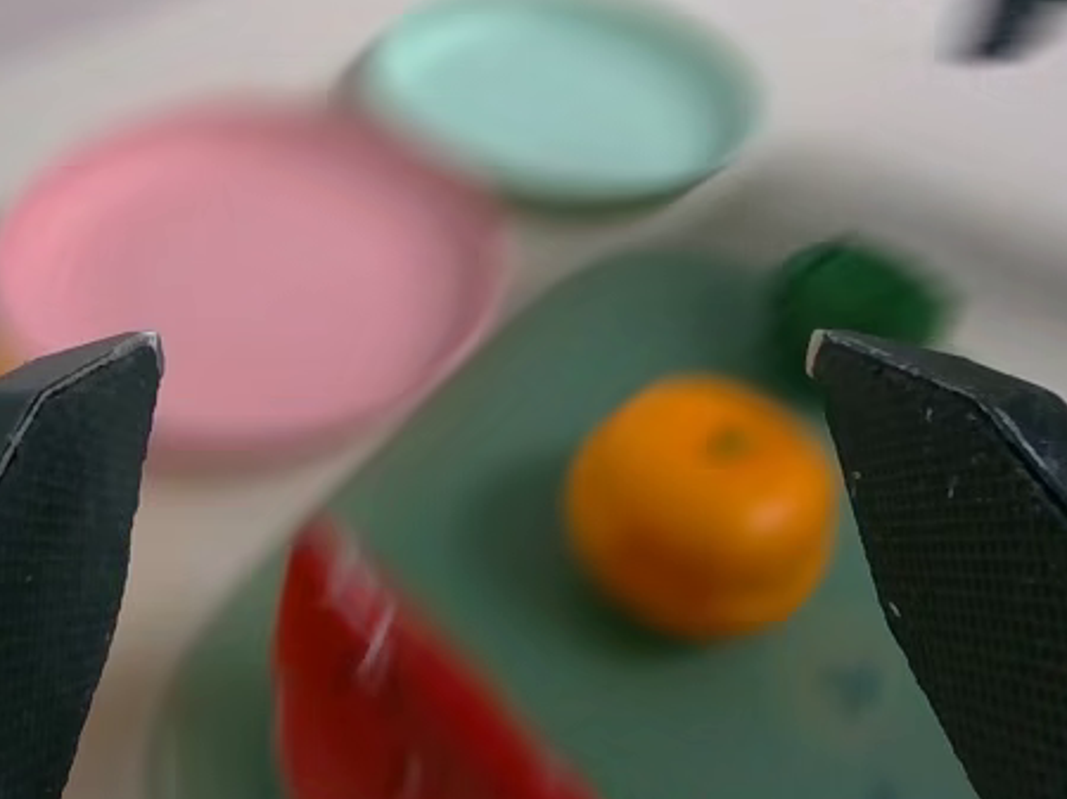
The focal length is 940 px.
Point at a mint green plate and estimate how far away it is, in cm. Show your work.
Position in the image: (563, 91)
Endpoints: (362, 76), (756, 109)
Apparent size = √((756 - 362)² + (109 - 76)²) = 395 px
Actual size ≈ 20.6 cm
Distance from the camera = focal length × actual size / apparent size = 940 × 20.6 / 395 = 49.0 cm
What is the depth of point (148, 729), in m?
0.24
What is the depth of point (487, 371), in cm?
34.7
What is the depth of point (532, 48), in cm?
51.8
